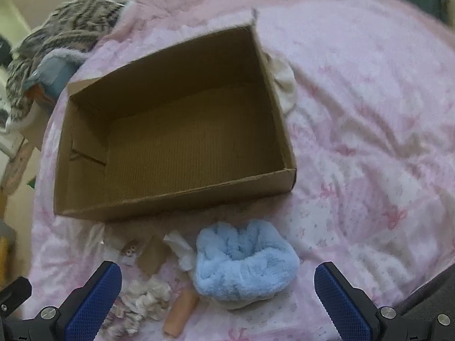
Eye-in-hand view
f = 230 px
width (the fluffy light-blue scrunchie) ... 9.1 centimetres.
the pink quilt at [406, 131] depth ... 23.7 centimetres.
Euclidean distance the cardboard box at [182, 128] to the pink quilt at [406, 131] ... 32.9 centimetres.
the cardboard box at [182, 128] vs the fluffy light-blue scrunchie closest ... The fluffy light-blue scrunchie.
